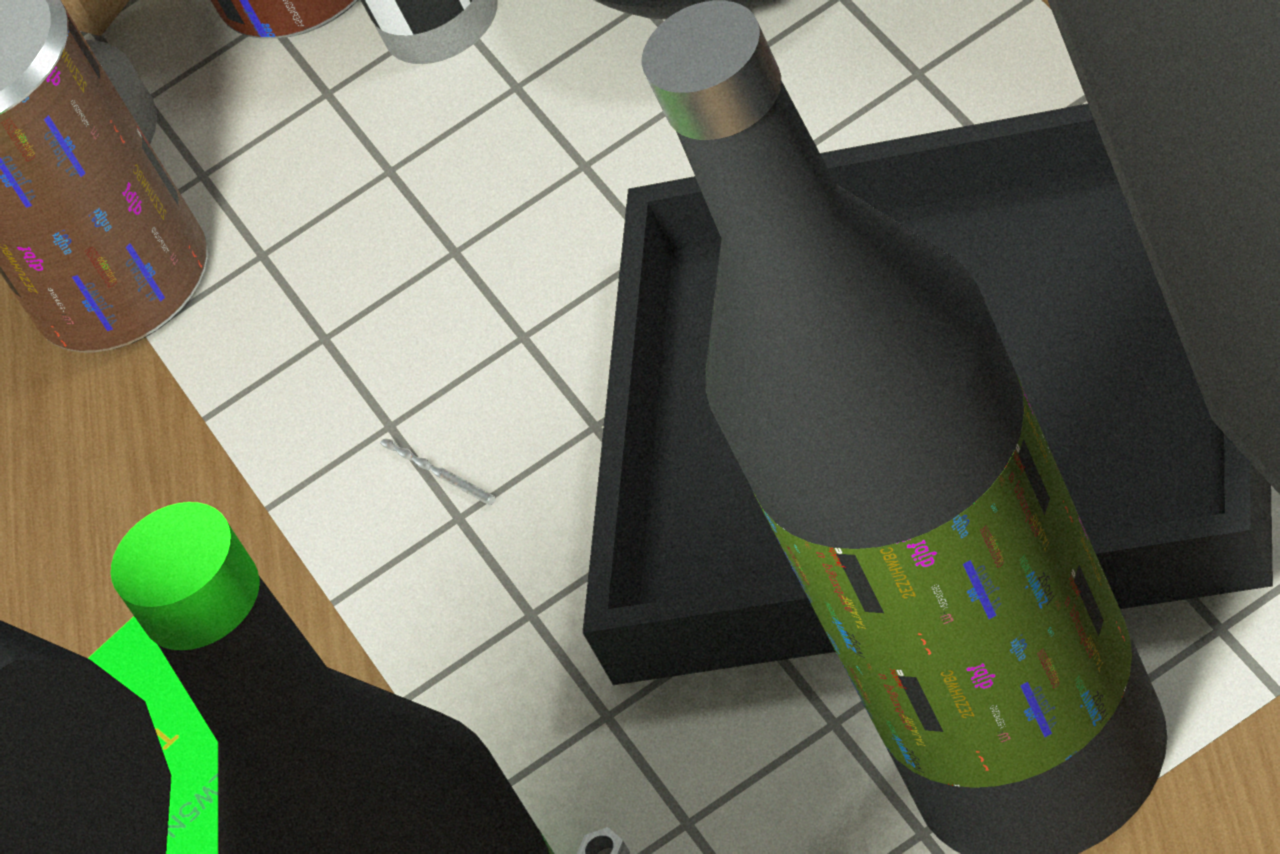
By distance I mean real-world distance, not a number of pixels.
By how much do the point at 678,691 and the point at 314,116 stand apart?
0.317 m

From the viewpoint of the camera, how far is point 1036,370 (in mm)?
1395

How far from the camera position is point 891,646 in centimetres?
121.0

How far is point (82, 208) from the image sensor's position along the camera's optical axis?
1496 mm

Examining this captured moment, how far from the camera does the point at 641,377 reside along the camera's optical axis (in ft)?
4.686

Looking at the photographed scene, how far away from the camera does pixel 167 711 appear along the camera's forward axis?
141.9cm

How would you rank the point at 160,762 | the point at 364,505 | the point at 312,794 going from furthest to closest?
the point at 364,505 → the point at 312,794 → the point at 160,762

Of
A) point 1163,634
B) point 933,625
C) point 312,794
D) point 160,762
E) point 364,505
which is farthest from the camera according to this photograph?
point 364,505

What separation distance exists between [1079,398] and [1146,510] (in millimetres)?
52

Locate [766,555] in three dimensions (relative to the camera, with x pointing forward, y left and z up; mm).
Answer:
(1385, -39, -39)

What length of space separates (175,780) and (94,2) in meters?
0.367

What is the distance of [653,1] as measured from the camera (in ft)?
4.957

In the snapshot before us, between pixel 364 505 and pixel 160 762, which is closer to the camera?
pixel 160 762

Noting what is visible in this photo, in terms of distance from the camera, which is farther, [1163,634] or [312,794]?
[1163,634]

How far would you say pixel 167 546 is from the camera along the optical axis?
104.6 centimetres

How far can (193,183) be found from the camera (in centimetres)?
158.8

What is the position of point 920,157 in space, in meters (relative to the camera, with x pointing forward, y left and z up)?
(1.439, -0.089, 0.085)

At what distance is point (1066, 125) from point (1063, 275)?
48 mm

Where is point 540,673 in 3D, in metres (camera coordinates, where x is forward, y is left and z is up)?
(1.390, 0.030, -0.075)

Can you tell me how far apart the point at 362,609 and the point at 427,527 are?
0.114 feet

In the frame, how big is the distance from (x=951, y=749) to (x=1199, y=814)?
0.081m

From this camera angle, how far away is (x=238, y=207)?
1.572 m

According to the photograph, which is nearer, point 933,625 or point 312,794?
point 312,794
